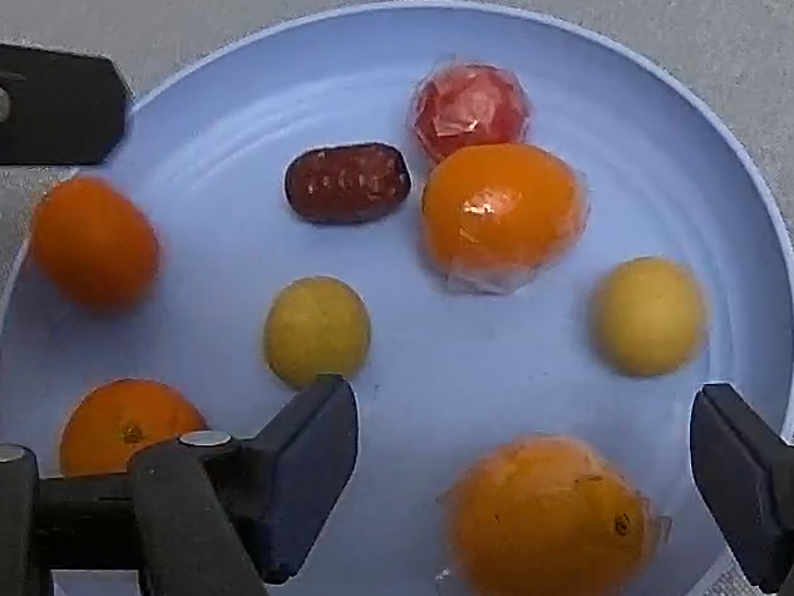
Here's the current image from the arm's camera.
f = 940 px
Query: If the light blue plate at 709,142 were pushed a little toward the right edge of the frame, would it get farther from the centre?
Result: yes
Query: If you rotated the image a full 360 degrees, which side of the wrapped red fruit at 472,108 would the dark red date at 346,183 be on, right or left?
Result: left
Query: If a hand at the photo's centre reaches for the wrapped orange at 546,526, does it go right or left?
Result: right
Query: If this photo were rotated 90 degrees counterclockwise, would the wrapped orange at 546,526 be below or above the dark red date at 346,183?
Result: above
